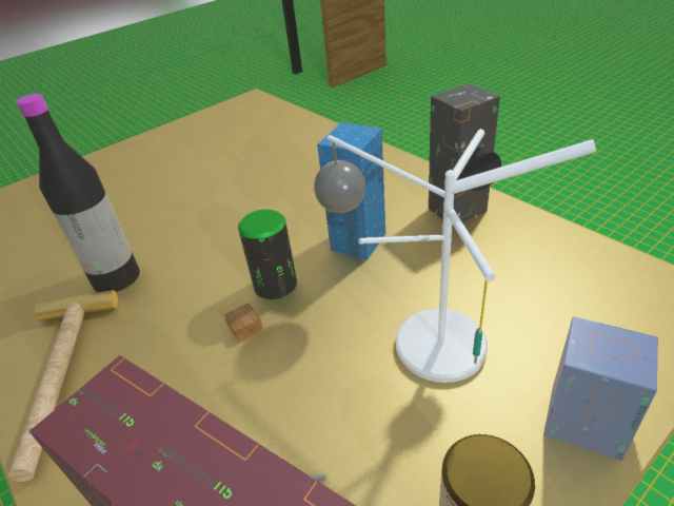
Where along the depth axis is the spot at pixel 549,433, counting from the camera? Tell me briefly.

55.3cm or so.

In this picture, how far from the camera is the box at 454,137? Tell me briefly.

76.2cm.

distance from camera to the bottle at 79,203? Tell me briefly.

I'd estimate 70.6cm.

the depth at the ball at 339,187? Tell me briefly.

Somewhere near 62.9cm.

